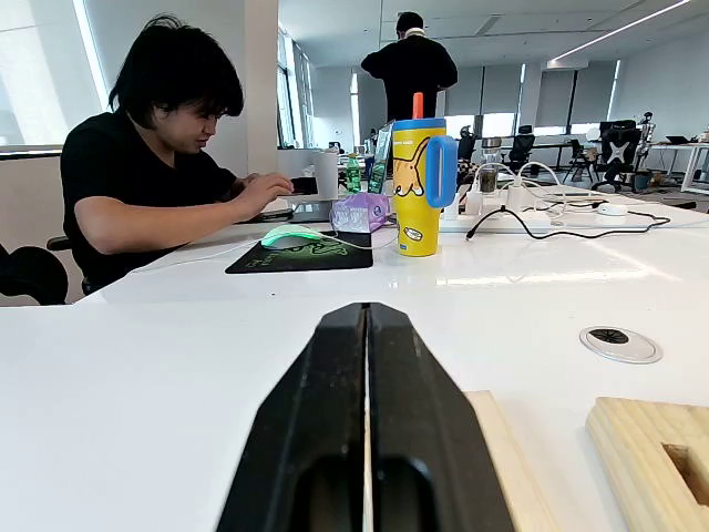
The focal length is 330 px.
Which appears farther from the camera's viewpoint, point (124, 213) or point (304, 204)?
point (304, 204)

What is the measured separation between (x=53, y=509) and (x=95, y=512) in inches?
0.99

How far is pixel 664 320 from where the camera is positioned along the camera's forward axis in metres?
0.33

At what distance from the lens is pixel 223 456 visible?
0.21m

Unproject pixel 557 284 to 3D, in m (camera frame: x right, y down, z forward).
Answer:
(0.245, -0.008, 0.422)

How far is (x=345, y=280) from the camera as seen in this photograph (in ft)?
1.58

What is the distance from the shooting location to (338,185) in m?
1.28

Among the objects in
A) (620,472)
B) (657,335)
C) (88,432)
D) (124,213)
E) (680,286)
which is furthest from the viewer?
(124,213)

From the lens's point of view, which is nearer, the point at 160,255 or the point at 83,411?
the point at 83,411

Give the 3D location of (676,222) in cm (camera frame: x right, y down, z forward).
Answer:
(63.1, -13.7, 67.3)

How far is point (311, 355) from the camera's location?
0.07 m

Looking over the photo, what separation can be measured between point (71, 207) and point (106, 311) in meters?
0.39

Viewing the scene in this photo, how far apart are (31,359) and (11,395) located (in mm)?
61

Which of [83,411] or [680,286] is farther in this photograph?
[680,286]

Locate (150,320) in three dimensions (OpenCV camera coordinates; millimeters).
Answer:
(-244, 35, 388)

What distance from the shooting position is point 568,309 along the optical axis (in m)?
0.36

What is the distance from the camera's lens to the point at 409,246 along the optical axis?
1.882 ft

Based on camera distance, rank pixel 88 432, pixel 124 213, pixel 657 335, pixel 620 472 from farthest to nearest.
pixel 124 213 > pixel 657 335 > pixel 88 432 > pixel 620 472

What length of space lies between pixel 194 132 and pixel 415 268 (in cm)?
61.0

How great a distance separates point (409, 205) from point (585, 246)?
0.30 meters

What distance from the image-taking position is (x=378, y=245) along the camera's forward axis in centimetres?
65.2

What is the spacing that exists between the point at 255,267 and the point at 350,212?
275mm

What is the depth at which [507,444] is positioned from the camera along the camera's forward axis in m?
0.18
